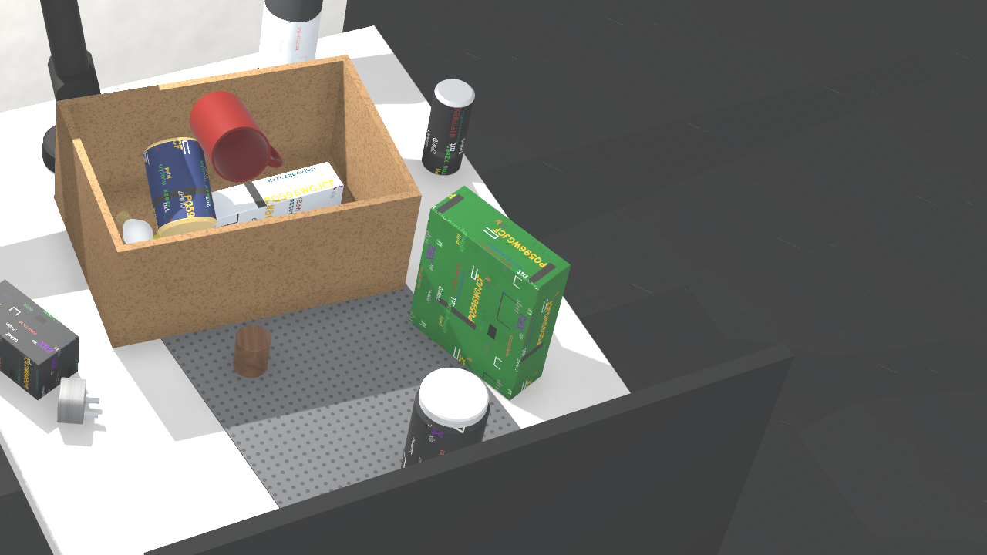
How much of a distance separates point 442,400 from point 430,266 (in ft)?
0.787

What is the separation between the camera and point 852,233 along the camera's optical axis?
167.70 inches

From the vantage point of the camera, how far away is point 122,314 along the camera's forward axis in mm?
2717

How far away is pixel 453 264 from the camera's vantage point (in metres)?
2.735

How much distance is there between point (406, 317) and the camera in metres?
2.864

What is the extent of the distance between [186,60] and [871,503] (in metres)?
1.394

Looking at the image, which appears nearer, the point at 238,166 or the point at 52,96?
the point at 238,166

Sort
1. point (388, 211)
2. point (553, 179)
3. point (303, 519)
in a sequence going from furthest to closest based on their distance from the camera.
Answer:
point (553, 179) > point (388, 211) > point (303, 519)

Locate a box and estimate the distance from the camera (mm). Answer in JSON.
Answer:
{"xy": [487, 292], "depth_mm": 2718}

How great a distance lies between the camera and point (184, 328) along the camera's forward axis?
2782mm

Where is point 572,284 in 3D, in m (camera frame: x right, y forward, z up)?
(0.140, 4.057, -0.013)

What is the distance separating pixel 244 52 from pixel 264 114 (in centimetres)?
38.8

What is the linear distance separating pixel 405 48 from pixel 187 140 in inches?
64.42

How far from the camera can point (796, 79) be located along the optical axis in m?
4.535

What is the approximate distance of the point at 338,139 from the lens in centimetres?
299.0

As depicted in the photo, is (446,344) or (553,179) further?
(553,179)

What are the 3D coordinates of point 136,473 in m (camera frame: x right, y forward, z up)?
(-0.412, 2.637, -0.226)

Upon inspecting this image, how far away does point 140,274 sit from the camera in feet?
8.779
